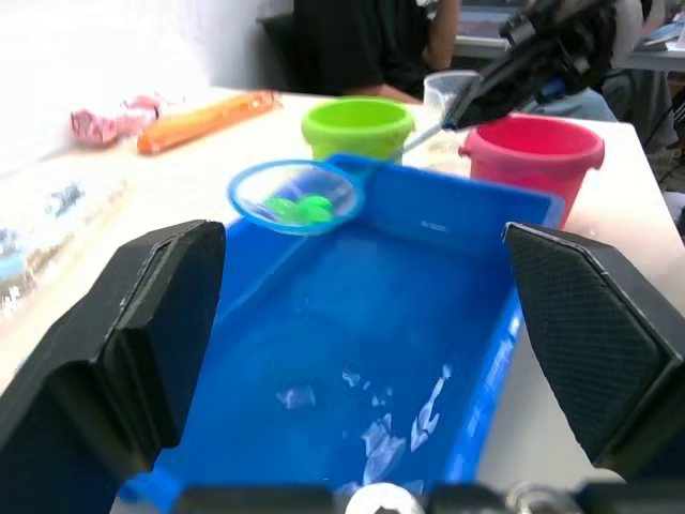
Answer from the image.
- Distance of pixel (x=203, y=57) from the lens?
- It's 34.3 in away.
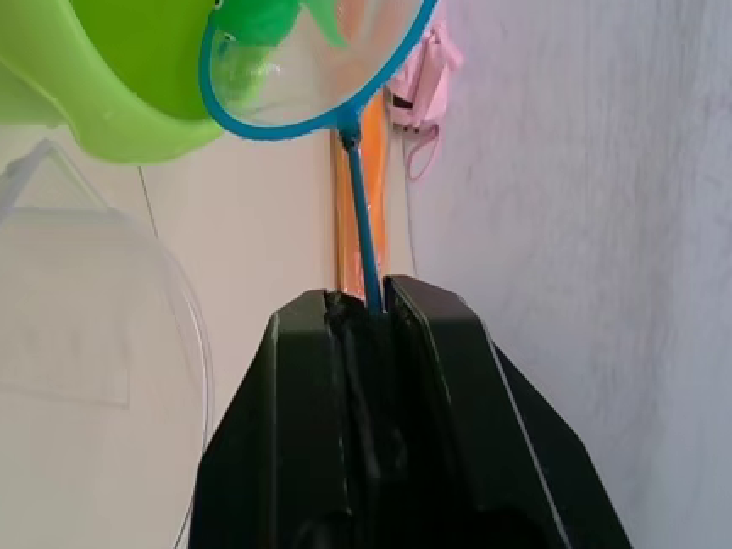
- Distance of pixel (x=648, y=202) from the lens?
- It's 27.1 in away.
